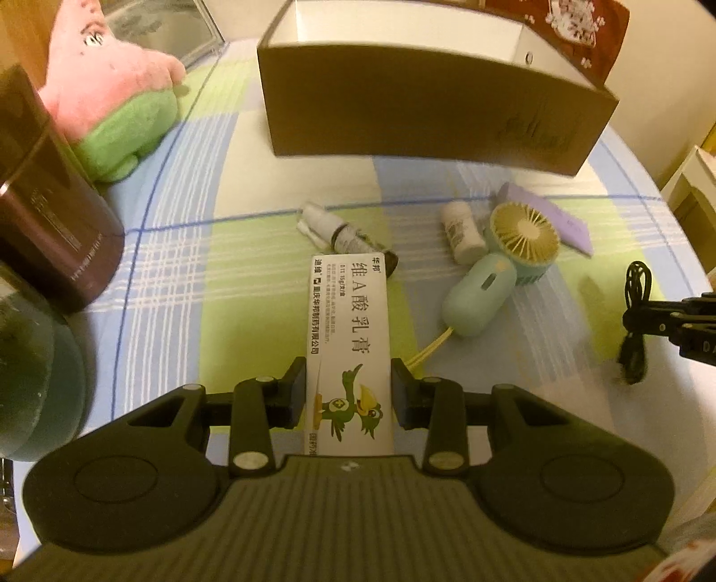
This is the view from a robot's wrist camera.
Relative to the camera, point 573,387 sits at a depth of 19.9 cm.
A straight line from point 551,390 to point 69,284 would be 37.3 cm long.
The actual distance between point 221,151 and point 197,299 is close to 16.9 cm.
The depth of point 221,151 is 31.0 cm.
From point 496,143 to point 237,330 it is 28.5 cm.
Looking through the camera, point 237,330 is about 22.0 cm away.
